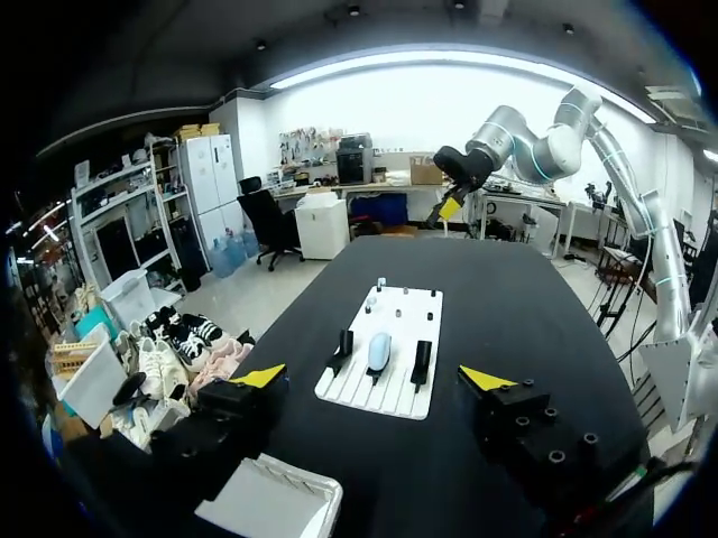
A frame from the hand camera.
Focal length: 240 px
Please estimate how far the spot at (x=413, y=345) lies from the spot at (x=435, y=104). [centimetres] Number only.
322.3

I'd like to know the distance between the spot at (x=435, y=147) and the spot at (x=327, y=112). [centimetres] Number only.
166.2

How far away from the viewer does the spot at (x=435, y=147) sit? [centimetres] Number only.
266.3

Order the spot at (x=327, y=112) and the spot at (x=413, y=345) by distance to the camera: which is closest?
spot at (x=413, y=345)

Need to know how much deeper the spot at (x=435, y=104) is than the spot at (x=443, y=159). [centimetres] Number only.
197.1

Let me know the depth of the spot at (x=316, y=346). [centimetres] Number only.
39.5

